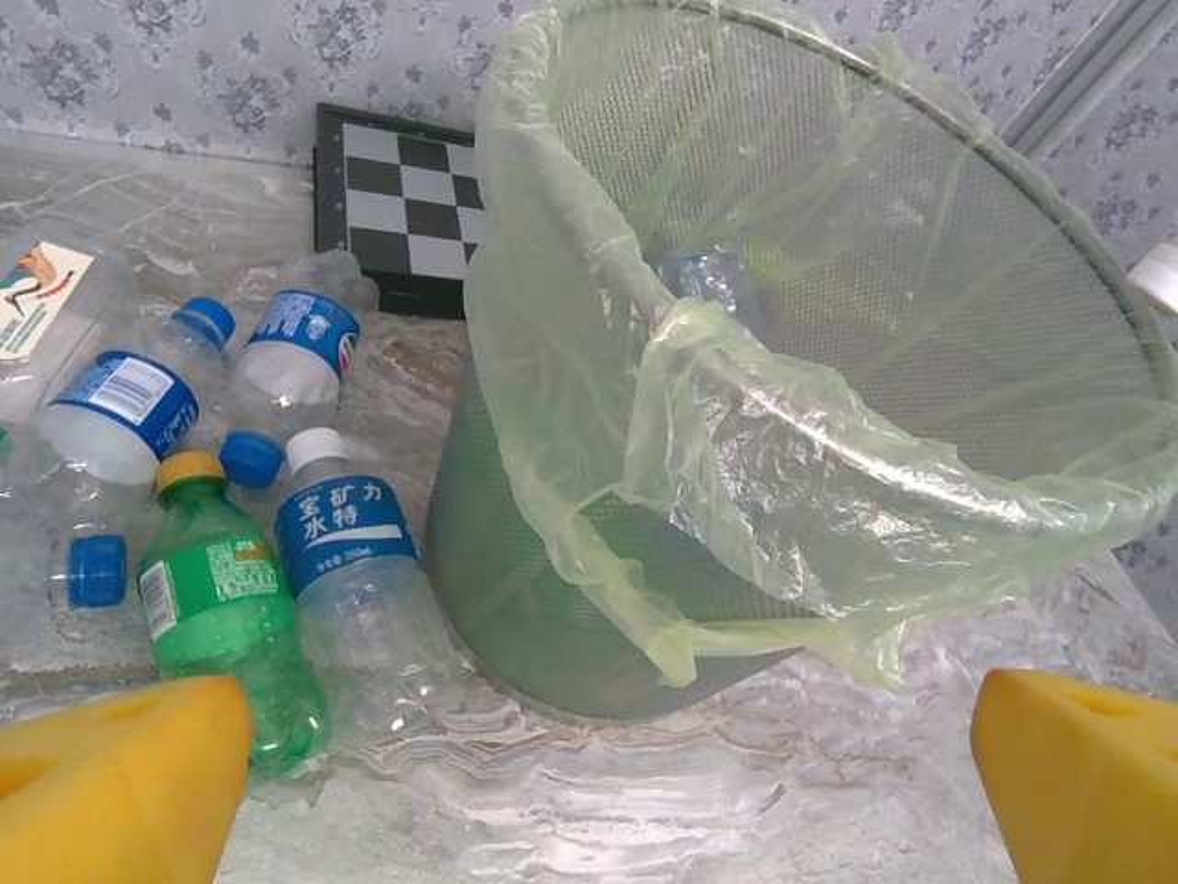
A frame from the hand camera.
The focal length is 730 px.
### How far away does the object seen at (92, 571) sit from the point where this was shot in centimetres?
31.5cm

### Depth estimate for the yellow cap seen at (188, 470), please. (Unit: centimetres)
35.1cm

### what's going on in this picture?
a mesh bin lined with a pale green plastic bag stands on a marbled surface next to several plastic bottles and a checkered board, with two yellow gripper fingers in front.

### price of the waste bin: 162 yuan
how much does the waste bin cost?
the waste bin costs 162 yuan.

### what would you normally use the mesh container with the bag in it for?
it's normally used for collecting trash.

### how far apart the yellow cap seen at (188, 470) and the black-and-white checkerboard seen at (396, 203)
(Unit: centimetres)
26.2cm

